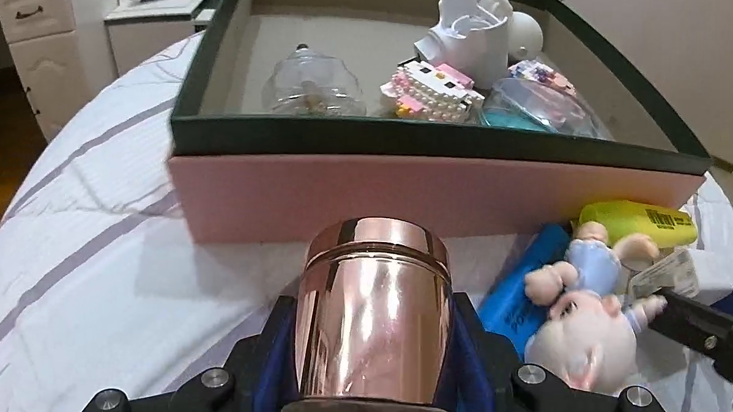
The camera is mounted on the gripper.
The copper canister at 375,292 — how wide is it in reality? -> 4.1 cm.
